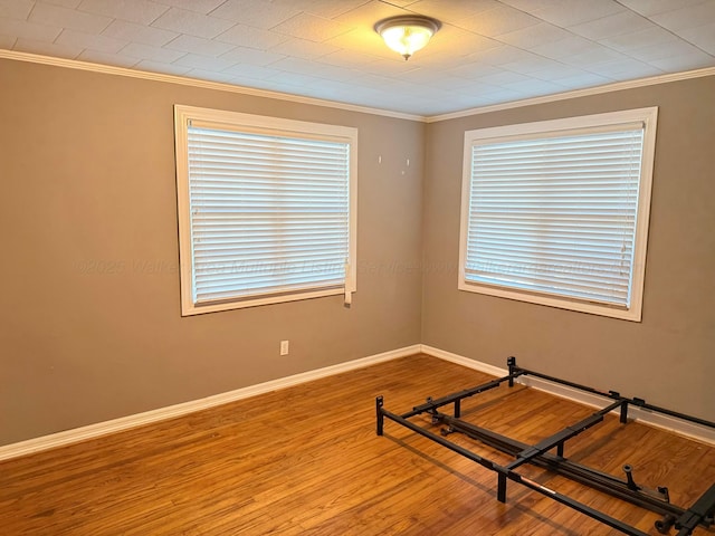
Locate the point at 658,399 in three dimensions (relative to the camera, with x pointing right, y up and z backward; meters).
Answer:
(2.18, -0.95, -3.41)

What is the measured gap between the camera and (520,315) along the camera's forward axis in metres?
4.21

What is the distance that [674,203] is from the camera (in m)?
3.24

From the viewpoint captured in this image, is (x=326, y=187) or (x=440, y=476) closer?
(x=440, y=476)

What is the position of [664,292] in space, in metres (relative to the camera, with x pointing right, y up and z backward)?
(2.17, -0.17, -3.34)

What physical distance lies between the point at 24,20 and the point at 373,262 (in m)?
3.19

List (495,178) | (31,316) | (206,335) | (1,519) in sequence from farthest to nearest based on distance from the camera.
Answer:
1. (495,178)
2. (206,335)
3. (31,316)
4. (1,519)

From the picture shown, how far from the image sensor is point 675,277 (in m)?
3.28

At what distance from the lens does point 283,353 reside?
4.10 metres

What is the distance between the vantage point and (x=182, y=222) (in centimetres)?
344

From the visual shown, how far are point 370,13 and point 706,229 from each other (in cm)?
262

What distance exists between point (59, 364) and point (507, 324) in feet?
11.6

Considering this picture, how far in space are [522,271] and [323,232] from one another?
1.81 m

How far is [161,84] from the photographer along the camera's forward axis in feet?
10.7

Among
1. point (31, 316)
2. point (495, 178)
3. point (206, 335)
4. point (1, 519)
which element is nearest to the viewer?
point (1, 519)

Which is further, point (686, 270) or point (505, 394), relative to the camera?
point (505, 394)

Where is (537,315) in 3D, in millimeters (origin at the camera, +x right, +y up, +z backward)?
(1561, -411, -4078)

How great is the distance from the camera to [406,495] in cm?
260

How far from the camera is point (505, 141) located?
418 cm

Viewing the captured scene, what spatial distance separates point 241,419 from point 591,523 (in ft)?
7.69

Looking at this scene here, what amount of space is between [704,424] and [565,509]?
4.03 ft

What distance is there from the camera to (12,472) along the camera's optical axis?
109 inches
